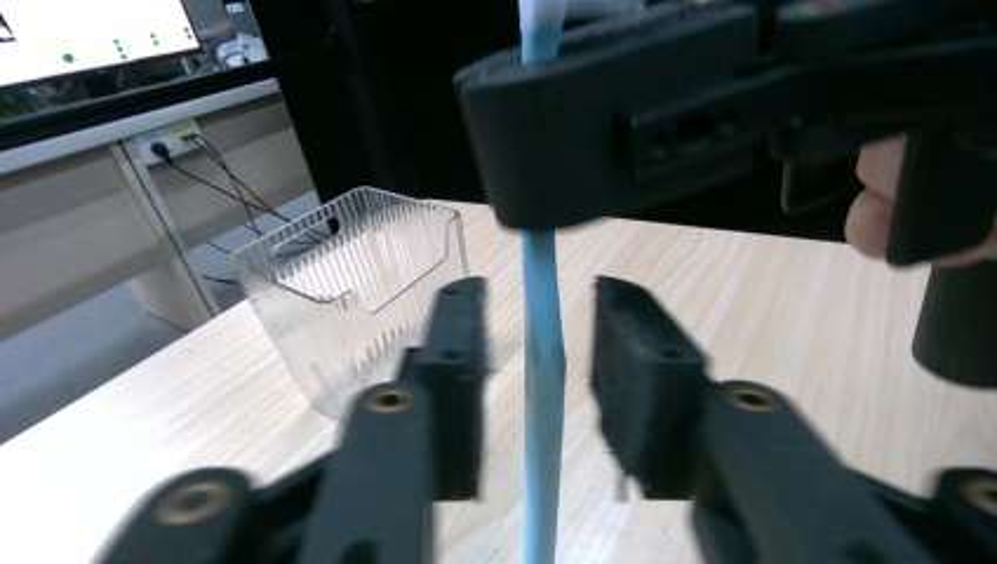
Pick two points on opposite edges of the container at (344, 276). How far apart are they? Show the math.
Actual size ≈ 12.5 cm
Edge pixels: (275, 342), (461, 236)
Apparent size = √((461 - 275)² + (342 - 236)²) = 214 px
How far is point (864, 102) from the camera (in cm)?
8.5
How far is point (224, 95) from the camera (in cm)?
138.8
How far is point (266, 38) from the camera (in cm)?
115.3
